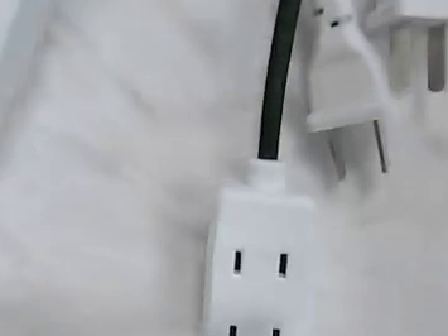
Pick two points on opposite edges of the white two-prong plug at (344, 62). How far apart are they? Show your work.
Real size ~ 1.6 cm
Edge pixels: (312, 63), (380, 62)
Size in the image = sqrt((380 - 312)**2 + (63 - 62)**2) = 68 px
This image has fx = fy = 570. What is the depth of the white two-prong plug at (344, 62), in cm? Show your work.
Distance = focal length * real size / size in the image = 570 * 1.6 / 68 = 13.4 cm
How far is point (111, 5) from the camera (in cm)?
13.4
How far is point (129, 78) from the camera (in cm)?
14.0
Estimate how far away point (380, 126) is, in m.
0.143
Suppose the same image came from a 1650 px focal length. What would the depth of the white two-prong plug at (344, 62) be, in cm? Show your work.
Distance = focal length * real size / size in the image = 1650 * 1.6 / 68 = 38.8 cm
